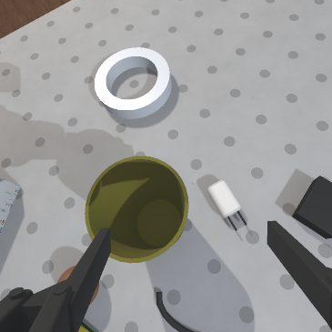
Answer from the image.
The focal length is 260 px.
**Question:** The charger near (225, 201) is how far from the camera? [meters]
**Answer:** 0.290

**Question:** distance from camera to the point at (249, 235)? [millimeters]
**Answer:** 294

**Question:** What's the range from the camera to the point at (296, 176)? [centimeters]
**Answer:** 30.7

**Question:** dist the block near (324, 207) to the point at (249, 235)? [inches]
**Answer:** 3.3

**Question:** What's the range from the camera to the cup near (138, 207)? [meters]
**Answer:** 0.309

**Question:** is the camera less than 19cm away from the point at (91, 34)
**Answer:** no

